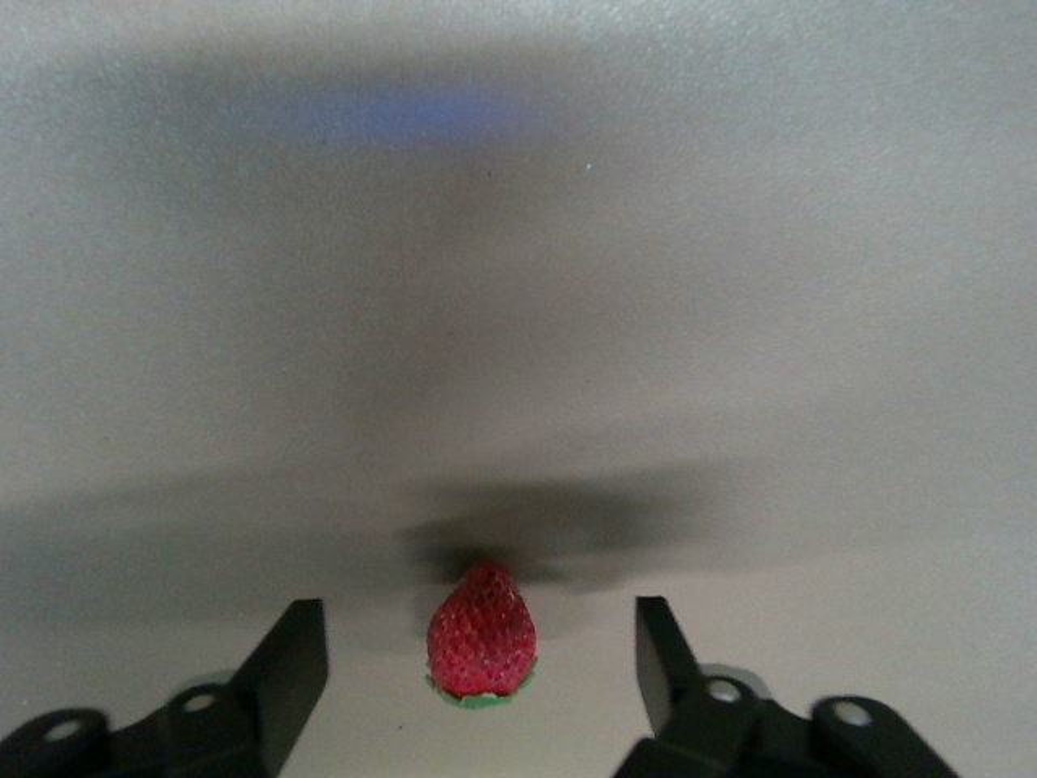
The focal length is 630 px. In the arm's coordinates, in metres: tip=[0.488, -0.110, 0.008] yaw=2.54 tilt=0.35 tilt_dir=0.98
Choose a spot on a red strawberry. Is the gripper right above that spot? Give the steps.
Red strawberry: pixel (480, 631)
Going straight down, the gripper lands at: (481, 619)
Gap right in the image ~ 0.000 m
Gap up in the image ~ 0.002 m
Image right, in the arm's axes = (cos(yaw), sin(yaw)) = (cos(2.54), sin(2.54)) = (-0.824, 0.566)
Image up, in the arm's axes = (-sin(yaw), cos(yaw)) = (-0.566, -0.824)
Move = gap right * image right + gap up * image up = 0.000 * (-0.824, 0.566) + 0.002 * (-0.566, -0.824) = (-0.001, -0.002) m
Target = tip + move = (0.488, -0.110) + (-0.001, -0.002) = (0.487, -0.112) m
Length of the move = sqrt((-0.001)**2 + (-0.002)**2) = 0.002 m
Lined up (within 0.02 m)? 0.002 < 0.02, so yes
